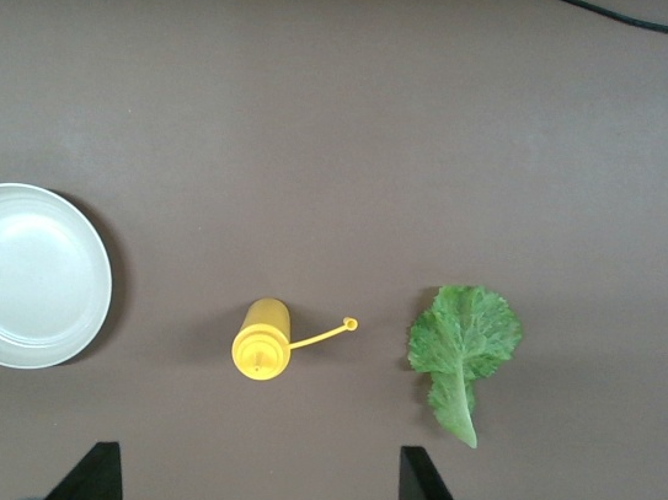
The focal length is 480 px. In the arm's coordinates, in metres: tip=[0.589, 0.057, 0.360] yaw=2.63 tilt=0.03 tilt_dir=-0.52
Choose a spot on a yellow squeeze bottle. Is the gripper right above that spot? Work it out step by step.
Yellow squeeze bottle: at (260, 343)
Going straight down, the gripper lands at: (291, 299)
Error right in the picture ≈ -0.022 m
Error up in the picture ≈ -0.012 m
Picture right, in the arm's axes = (cos(yaw), sin(yaw)) = (cos(2.63), sin(2.63)) = (-0.872, 0.490)
Picture up, in the arm's axes = (-sin(yaw), cos(yaw)) = (-0.490, -0.872)
Move = error right × picture right + error up × picture up = -0.022 × (-0.872, 0.490) + (-0.012) × (-0.490, -0.872) = (0.025, 0.000) m
Goal = tip + move = (0.589, 0.057) + (0.025, 0.000) = (0.614, 0.057) m
Distance to move = √(0.025² + 0.000²) = 0.025 m
Lined up (within 0.02 m)? 0.025 ≥ 0.02, so no
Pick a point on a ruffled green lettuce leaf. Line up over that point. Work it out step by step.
Ruffled green lettuce leaf: at (461, 349)
Going straight down, the gripper lands at: (291, 299)
Error right in the picture ≈ 0.180 m
Error up in the picture ≈ -0.051 m
Picture right, in the arm's axes = (cos(yaw), sin(yaw)) = (cos(2.63), sin(2.63)) = (-0.872, 0.490)
Picture up, in the arm's axes = (-sin(yaw), cos(yaw)) = (-0.490, -0.872)
Move = error right × picture right + error up × picture up = 0.180 × (-0.872, 0.490) + (-0.051) × (-0.490, -0.872) = (-0.132, 0.133) m
Goal = tip + move = (0.589, 0.057) + (-0.132, 0.133) = (0.457, 0.190) m
Distance to move = √((-0.132)² + 0.133²) = 0.187 m
Lined up to begin with (within 0.02 m)? 0.187 ≥ 0.02, so no
